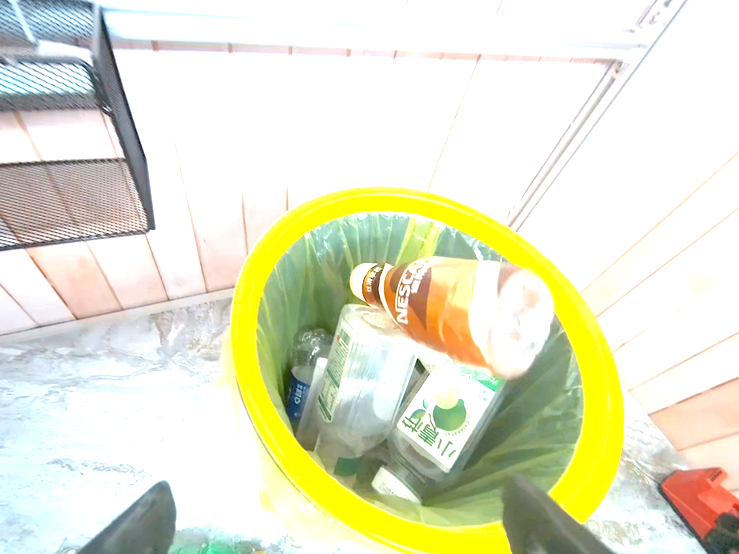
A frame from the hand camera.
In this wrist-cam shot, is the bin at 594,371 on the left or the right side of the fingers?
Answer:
right
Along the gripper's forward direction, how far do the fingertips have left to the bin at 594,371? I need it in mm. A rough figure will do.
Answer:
approximately 134 millimetres
